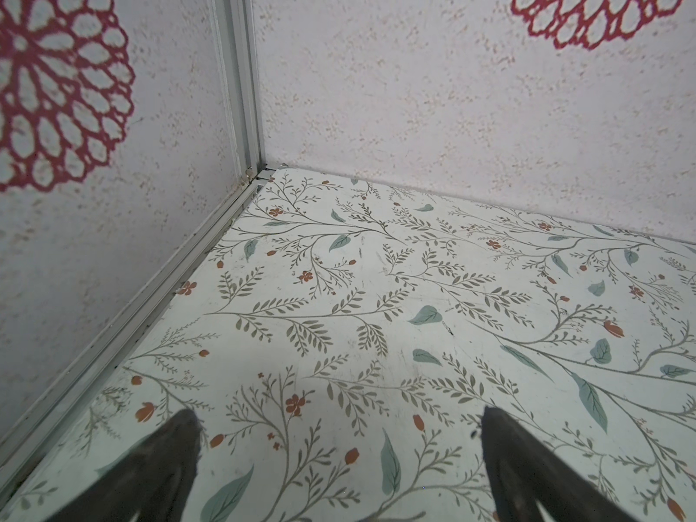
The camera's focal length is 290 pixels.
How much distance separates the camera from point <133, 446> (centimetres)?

Point <133, 446> has a depth from the camera of 17.8 cm.

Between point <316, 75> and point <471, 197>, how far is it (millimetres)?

In the real scene, point <471, 197> and point <316, 75> are separated by 270 mm, point to point.

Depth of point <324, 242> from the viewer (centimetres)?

From where the picture was taken, point <324, 242> is about 31.6 cm away.

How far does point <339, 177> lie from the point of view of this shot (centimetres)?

The estimated depth of point <339, 177> from the camera is 41.6 cm.

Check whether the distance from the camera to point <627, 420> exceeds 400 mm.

No

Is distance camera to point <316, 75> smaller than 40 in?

Yes

